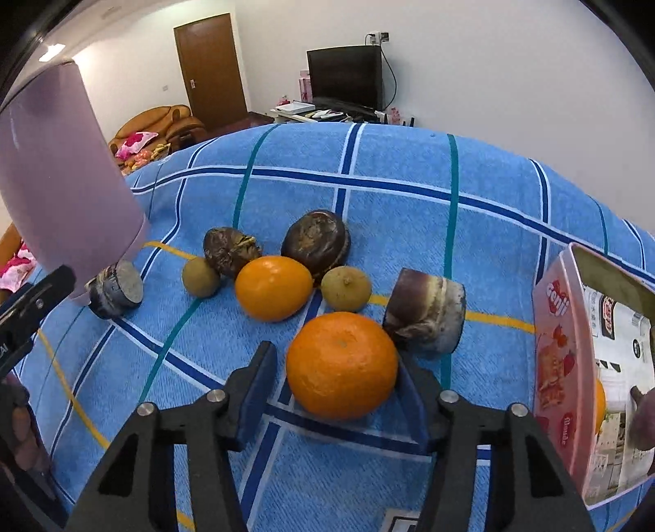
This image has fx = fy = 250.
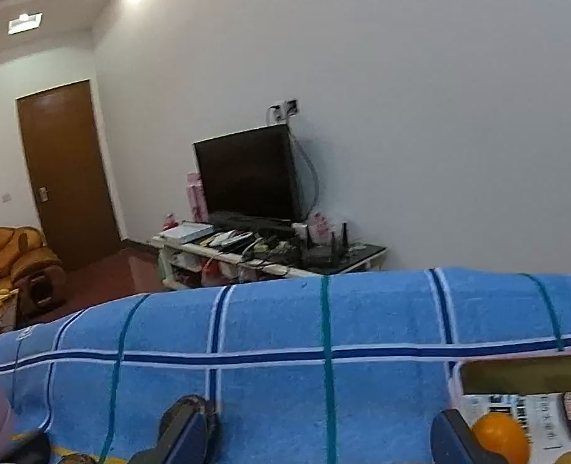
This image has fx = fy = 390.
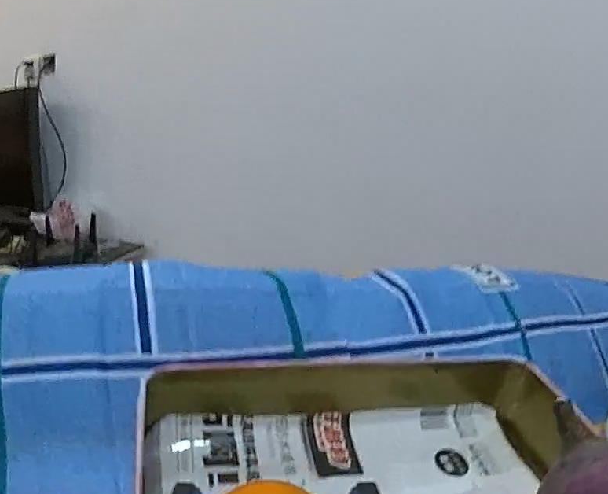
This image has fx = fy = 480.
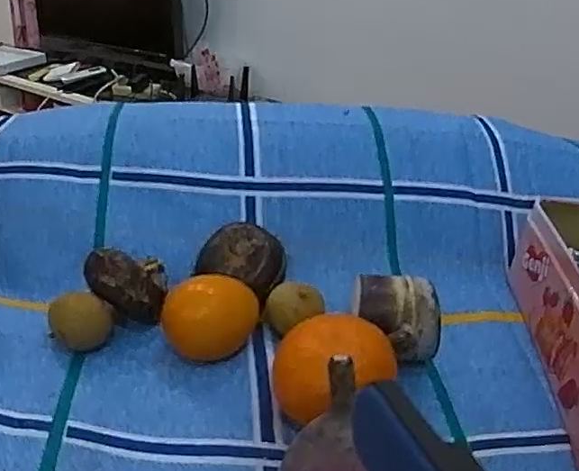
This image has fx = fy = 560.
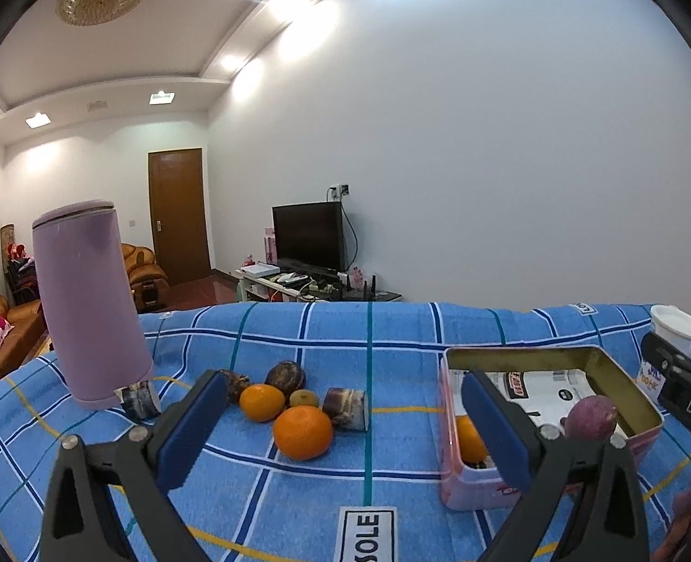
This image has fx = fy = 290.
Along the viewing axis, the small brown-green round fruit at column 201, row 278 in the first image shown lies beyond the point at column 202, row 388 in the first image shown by 0.030m.
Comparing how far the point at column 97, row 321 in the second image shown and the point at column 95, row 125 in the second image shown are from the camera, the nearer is the point at column 97, row 321 in the second image shown.
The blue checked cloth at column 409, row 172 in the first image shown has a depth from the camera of 0.158m.
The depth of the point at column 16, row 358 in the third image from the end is 0.202m.
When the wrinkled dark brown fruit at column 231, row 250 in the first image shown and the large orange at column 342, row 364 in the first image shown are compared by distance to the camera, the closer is the large orange.
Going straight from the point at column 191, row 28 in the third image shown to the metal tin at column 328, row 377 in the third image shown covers 1.317m.
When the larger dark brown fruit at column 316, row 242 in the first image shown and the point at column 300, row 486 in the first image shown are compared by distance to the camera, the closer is the point at column 300, row 486 in the first image shown.
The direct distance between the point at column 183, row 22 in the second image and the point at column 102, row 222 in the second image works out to 2.656m.
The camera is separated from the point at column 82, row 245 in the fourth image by 0.268m.
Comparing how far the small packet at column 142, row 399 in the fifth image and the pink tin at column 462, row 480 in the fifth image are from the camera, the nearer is the pink tin.
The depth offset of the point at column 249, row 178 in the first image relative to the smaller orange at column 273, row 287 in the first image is 0.056m.
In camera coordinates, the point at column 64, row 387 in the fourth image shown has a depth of 0.200m.
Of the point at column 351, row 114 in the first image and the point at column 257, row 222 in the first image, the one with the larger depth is the point at column 351, row 114 in the first image.
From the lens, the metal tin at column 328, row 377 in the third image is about 0.218m away.
